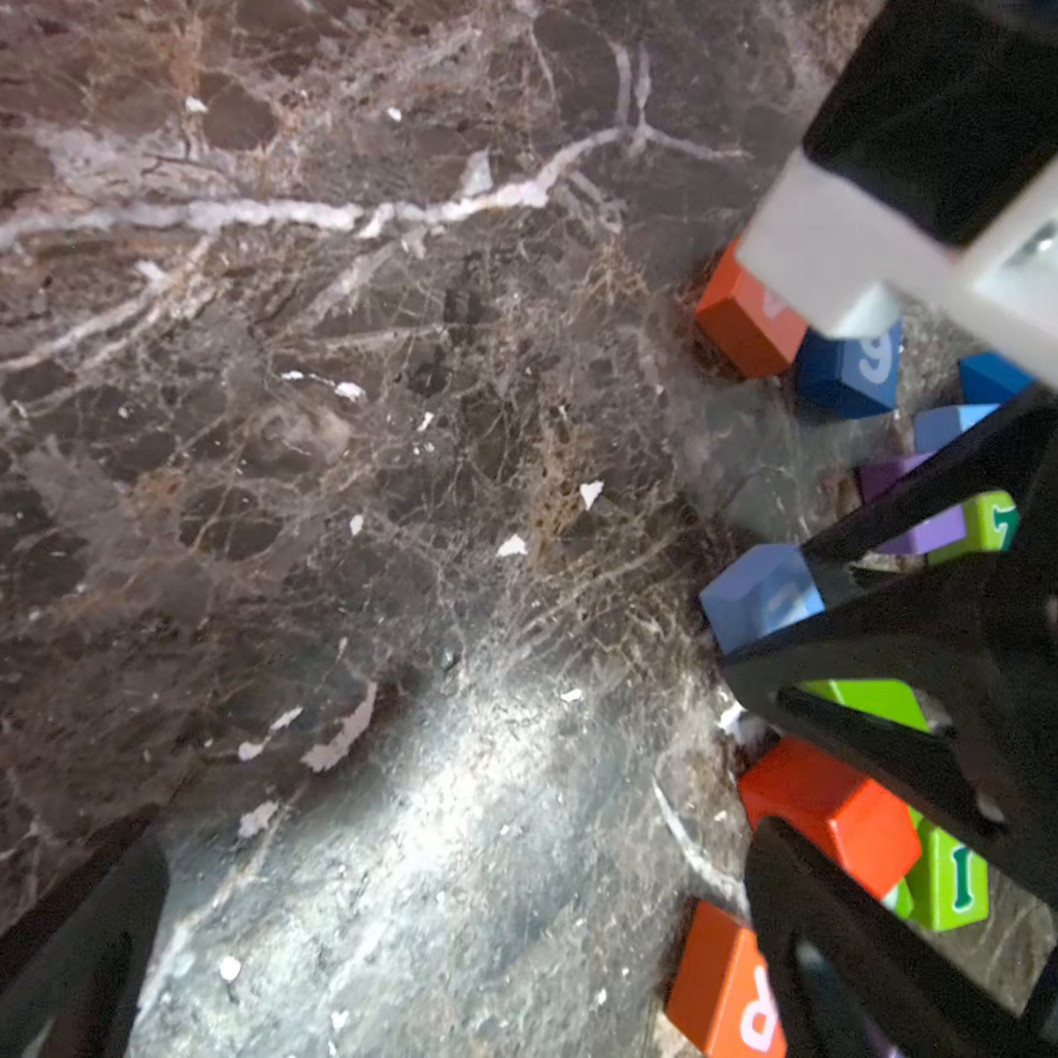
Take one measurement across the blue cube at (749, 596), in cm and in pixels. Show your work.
True size ≈ 2.9 cm
Edge pixels: (707, 616), (808, 570)
Size in pixels = √((808 − 707)² + (616 − 570)²) = 111 px
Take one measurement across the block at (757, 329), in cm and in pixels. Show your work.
True size ≈ 3.3 cm
Edge pixels: (711, 278), (790, 366)
Size in pixels = √((790 − 711)² + (366 − 278)²) = 118 px
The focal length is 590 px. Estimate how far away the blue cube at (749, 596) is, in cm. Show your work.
Distance from the camera = focal length × true size ÷ size in pixels = 590 × 2.9 ÷ 111 = 15.4 cm
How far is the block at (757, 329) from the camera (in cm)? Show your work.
Distance from the camera = focal length × true size ÷ size in pixels = 590 × 3.3 ÷ 118 = 16.5 cm
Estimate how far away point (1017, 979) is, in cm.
22.3
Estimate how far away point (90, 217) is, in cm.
11.8
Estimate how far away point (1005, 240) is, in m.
0.07
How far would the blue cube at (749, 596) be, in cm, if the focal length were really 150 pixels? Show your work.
Distance from the camera = focal length × true size ÷ size in pixels = 150 × 2.9 ÷ 111 = 3.9 cm
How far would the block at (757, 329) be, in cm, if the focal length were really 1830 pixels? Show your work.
Distance from the camera = focal length × true size ÷ size in pixels = 1830 × 3.3 ÷ 118 = 51.2 cm
